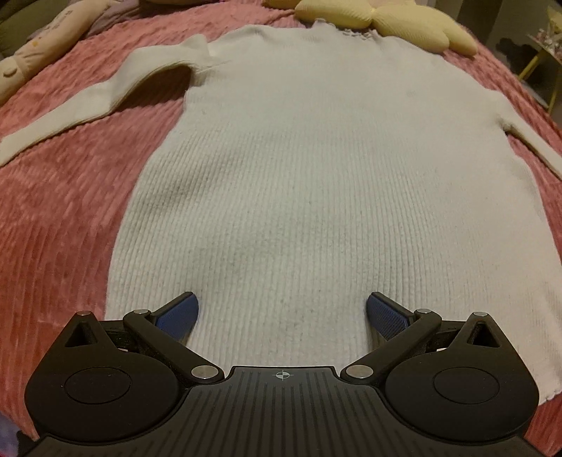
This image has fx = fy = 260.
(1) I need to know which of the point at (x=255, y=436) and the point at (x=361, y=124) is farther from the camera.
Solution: point at (x=361, y=124)
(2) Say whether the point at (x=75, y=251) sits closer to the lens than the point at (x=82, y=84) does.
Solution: Yes.
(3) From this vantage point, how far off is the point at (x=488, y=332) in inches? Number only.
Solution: 2.6
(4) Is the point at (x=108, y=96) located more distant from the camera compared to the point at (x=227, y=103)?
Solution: Yes.
